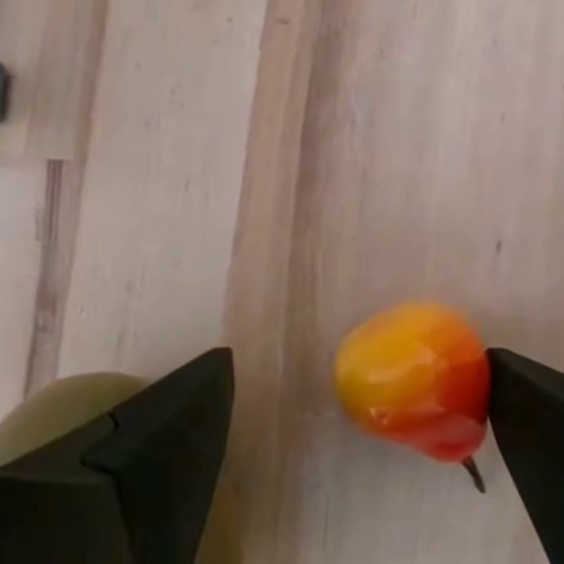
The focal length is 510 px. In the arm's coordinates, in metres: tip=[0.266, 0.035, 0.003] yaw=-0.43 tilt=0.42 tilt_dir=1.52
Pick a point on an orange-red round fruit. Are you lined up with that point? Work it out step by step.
Orange-red round fruit: pixel (411, 359)
Where the gripper would land: (362, 374)
Gap right in the image ≈ 0.010 m
Gap up in the image ≈ 0.005 m
Image right, in the arm's axes = (cos(yaw), sin(yaw)) = (cos(-0.43), sin(-0.43)) = (0.909, -0.417)
Image up, in the arm's axes = (-sin(yaw), cos(yaw)) = (0.417, 0.909)
Move = gap right · image right + gap up · image up = 0.010 · (0.909, -0.417) + 0.005 · (0.417, 0.909) = (0.011, 0.000) m
New position = tip + move = (0.266, 0.035) + (0.011, 0.000) = (0.277, 0.035) m
Distance to move = √(0.011² + 0.000²) = 0.011 m
Lined up (within 0.02 m)? 0.011 < 0.02, so yes
